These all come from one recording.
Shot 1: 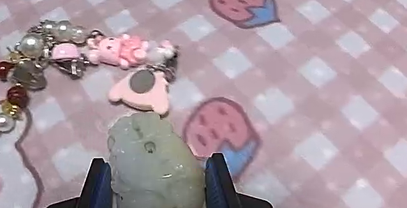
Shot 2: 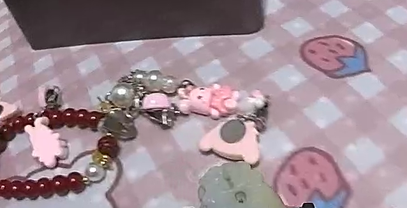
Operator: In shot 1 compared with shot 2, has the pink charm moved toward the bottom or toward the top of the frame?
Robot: toward the top
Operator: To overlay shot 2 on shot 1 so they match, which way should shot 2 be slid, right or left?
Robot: left
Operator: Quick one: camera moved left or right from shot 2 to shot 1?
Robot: right
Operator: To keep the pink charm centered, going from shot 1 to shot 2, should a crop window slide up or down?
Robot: down
